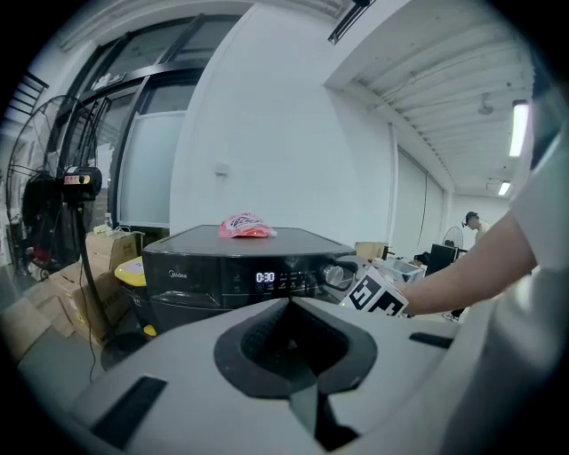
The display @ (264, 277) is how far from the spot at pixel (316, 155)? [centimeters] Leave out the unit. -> 114.2
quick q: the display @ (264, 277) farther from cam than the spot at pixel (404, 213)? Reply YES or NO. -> NO
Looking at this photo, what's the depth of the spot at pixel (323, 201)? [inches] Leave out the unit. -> 45.5
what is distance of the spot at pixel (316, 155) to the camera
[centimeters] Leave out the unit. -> 107.3
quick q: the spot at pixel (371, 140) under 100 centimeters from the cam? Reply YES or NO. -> NO
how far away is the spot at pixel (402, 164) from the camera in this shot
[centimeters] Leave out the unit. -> 170.4
